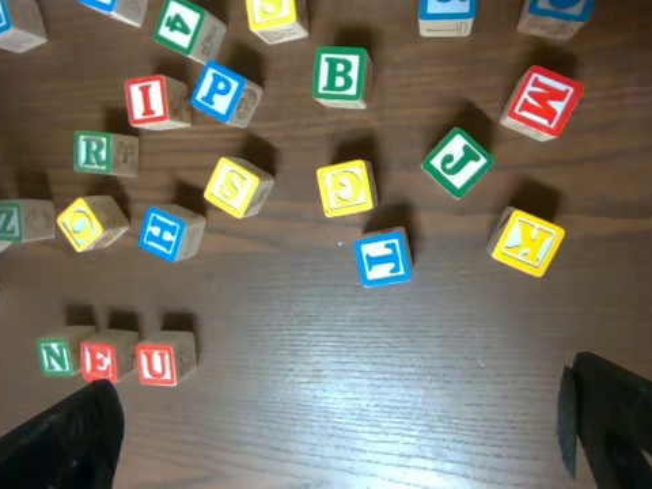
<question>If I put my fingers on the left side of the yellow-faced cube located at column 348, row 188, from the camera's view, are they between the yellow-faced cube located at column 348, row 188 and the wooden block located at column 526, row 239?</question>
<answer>no</answer>
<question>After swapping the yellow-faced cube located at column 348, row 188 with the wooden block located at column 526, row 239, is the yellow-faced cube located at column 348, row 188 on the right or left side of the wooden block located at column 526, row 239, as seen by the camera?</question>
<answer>right</answer>
